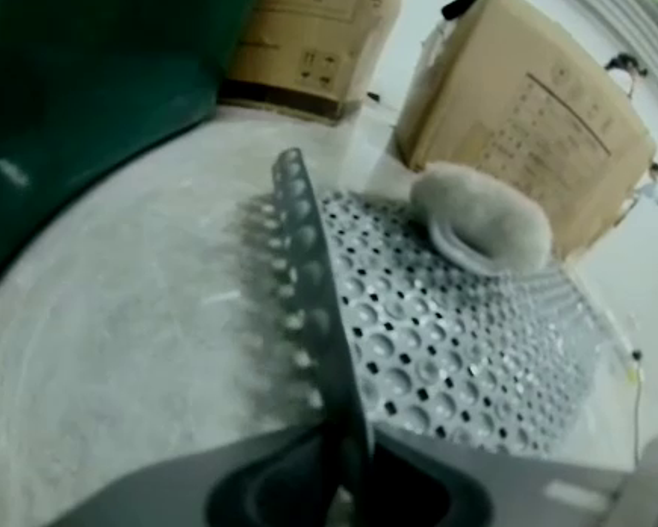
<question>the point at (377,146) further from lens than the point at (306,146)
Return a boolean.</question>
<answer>true</answer>
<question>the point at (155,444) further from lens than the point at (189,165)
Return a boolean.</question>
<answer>false</answer>
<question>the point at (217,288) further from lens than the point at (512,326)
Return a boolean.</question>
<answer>false</answer>
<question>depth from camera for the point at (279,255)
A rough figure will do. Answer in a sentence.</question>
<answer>The camera is 187 mm from the point at (279,255).</answer>
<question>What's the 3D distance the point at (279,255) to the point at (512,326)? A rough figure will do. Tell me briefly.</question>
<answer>About 254 mm apart.</answer>
